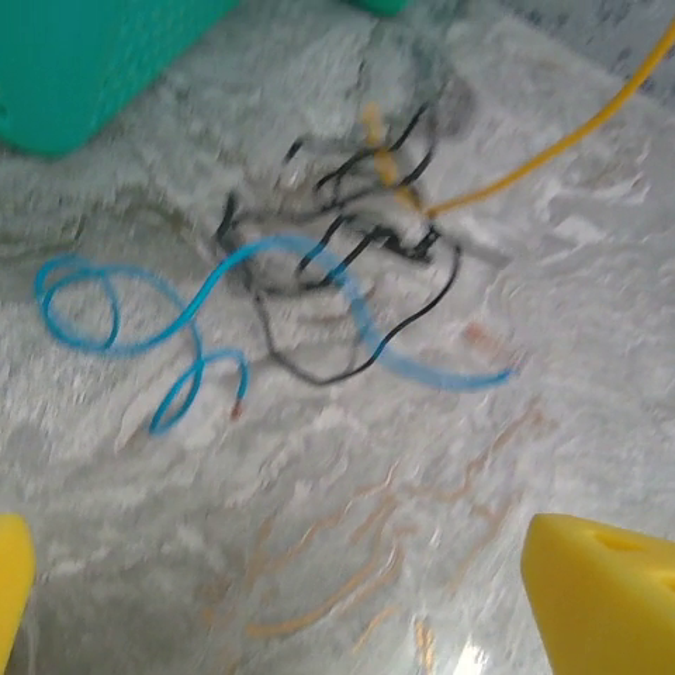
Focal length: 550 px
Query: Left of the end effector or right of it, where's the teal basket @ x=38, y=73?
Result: left
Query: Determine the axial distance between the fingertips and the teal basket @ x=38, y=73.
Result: 12.0 centimeters
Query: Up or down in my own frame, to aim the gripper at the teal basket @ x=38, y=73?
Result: up
